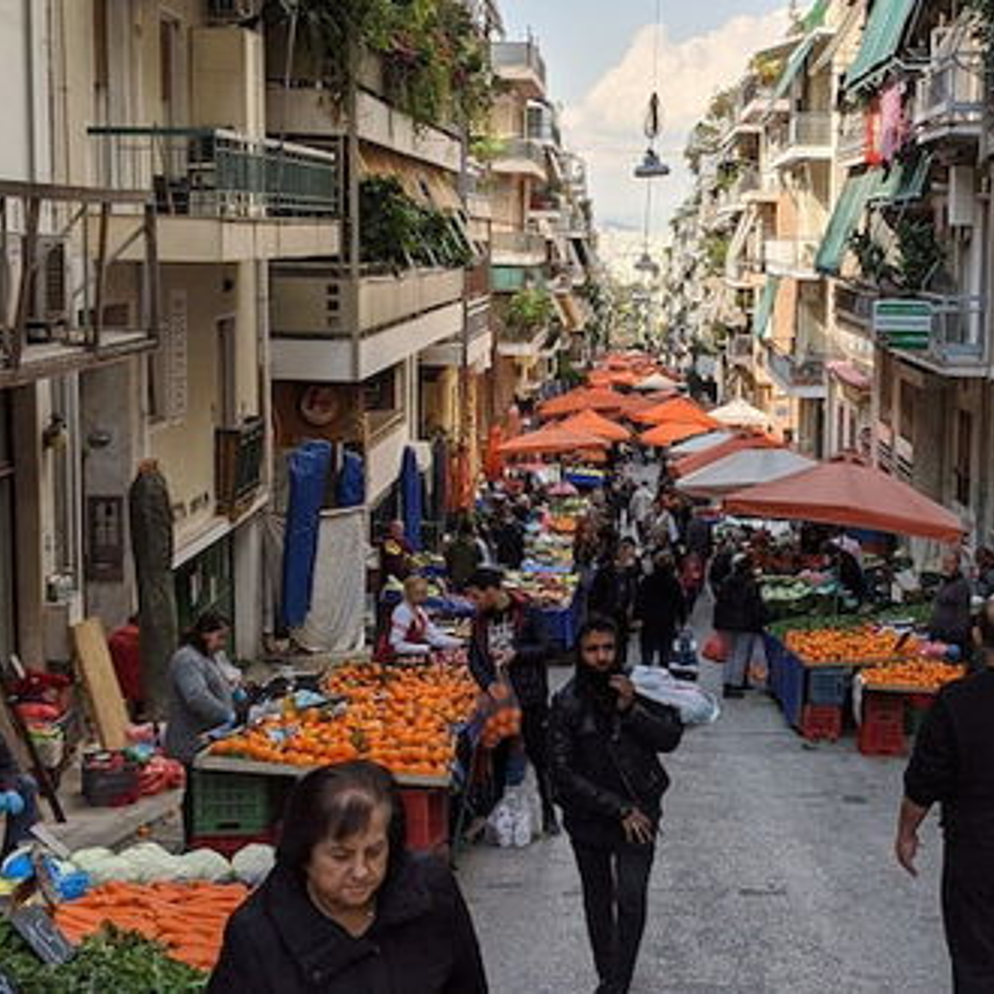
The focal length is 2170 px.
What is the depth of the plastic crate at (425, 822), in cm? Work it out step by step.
Opposite edges: (425, 786), (425, 851)
True size ≈ 37.3 cm
Apparent size = 851 - 786 = 65 px
Distance = focal length * true size / apparent size = 2170 * 37.3 / 65 = 1245.2 cm
